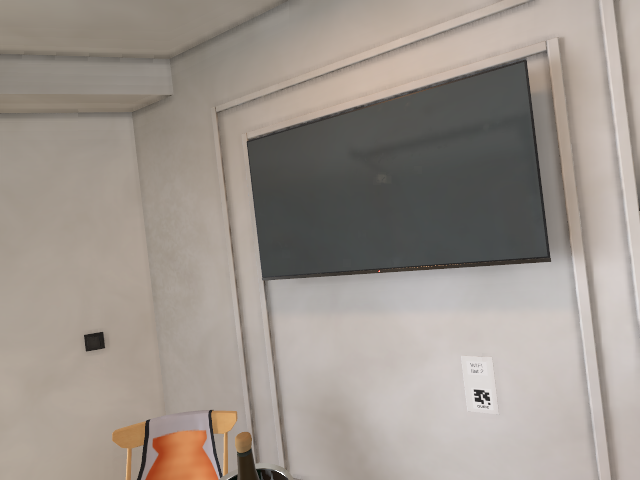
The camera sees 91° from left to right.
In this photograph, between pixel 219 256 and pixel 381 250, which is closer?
pixel 381 250

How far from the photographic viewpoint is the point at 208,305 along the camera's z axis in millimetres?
1536

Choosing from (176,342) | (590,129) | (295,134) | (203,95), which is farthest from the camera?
(176,342)

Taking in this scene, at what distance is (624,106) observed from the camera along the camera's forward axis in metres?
0.865

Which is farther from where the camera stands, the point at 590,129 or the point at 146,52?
the point at 146,52

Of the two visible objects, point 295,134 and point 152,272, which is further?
point 152,272

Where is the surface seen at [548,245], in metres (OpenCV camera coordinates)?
(0.636, 0.015, 0.878)

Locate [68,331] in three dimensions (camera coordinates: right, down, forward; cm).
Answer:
(-127.2, 46.3, 159.7)

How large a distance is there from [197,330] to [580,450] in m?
1.538

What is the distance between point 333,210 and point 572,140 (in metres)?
0.747

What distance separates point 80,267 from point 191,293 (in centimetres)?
60.0

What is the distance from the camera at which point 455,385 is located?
108.7cm

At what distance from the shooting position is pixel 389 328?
117.4 centimetres

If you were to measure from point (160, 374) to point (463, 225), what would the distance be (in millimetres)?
1671

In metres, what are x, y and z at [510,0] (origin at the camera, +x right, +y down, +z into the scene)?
(0.581, -0.730, 0.962)

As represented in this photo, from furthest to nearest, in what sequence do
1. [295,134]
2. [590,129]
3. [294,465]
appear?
1. [294,465]
2. [295,134]
3. [590,129]

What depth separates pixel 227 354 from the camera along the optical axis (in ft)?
4.921

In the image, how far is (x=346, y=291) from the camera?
1.238 m

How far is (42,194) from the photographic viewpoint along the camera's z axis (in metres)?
1.589

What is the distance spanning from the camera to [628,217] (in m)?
0.871

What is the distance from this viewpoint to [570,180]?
3.020 feet

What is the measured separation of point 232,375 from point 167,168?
1.076 m

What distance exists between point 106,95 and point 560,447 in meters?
2.268
